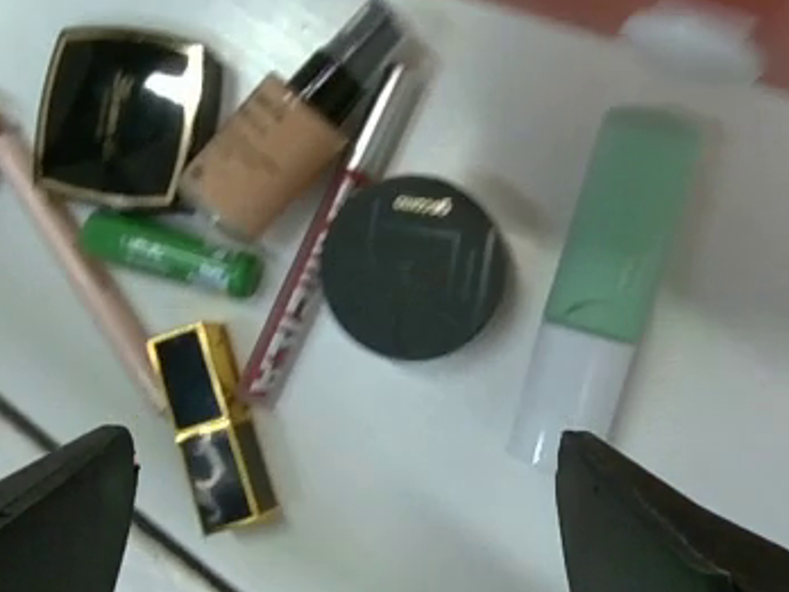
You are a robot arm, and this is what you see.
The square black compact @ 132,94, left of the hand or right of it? Left.
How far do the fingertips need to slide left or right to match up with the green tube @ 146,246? 79 millimeters to the left.
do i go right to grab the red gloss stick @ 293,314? No.
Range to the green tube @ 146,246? 325 millimeters.
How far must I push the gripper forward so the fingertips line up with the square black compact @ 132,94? 196 millimeters.
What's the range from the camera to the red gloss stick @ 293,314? 320 millimeters.
